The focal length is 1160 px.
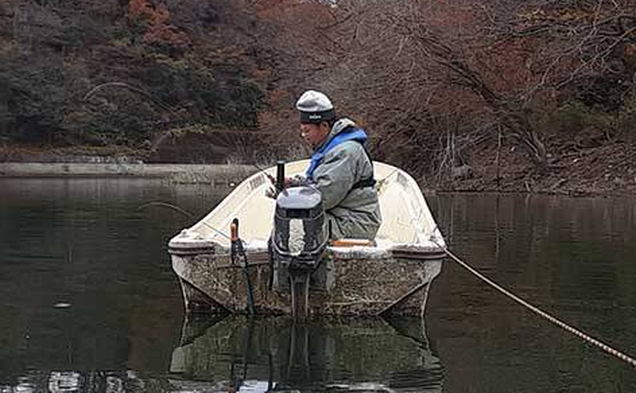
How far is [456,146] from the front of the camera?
2944cm

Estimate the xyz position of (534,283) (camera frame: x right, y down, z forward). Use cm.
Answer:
(184, 74, 980)

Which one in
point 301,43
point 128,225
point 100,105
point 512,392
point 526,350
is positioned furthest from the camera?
point 100,105

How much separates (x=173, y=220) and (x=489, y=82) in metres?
12.1

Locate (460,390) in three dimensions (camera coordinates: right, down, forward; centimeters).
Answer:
(69, 94, 558)

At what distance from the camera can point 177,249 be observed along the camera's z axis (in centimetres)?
742

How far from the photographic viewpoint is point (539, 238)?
1426 cm

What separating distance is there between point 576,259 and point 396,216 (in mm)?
2127

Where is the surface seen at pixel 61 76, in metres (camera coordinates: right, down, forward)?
(-12.35, -5.80, 55.97)

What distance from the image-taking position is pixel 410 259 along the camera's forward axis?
7.35 meters

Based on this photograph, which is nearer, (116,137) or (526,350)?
(526,350)

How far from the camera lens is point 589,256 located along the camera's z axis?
12152 mm

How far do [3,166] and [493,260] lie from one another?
41.7 m

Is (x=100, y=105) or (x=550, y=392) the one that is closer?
(x=550, y=392)

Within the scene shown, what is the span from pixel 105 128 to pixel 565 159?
32.1 metres

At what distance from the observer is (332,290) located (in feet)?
24.4

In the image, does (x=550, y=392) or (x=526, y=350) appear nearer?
(x=550, y=392)

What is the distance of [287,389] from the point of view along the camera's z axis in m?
5.64

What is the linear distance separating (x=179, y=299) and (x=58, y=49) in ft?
170

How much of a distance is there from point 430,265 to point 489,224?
963 cm

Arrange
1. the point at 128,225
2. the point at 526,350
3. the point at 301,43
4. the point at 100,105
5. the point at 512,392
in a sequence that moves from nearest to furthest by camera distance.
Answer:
the point at 512,392 → the point at 526,350 → the point at 128,225 → the point at 301,43 → the point at 100,105

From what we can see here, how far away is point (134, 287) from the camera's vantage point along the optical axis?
31.0ft

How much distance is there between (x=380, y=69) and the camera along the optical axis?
26.9 metres
